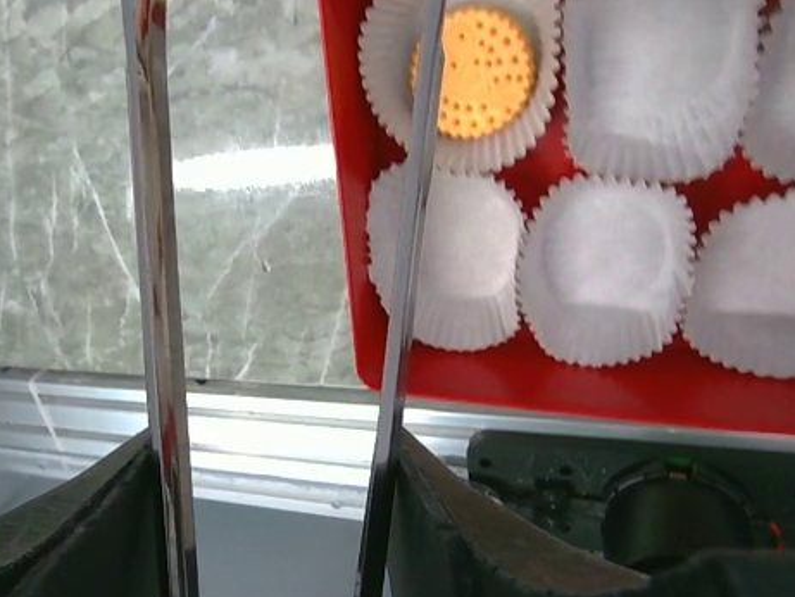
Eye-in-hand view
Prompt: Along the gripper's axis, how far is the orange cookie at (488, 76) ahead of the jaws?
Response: Approx. 16.5 cm.

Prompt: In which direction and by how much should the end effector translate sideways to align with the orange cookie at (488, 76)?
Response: 7.6 cm right or so.

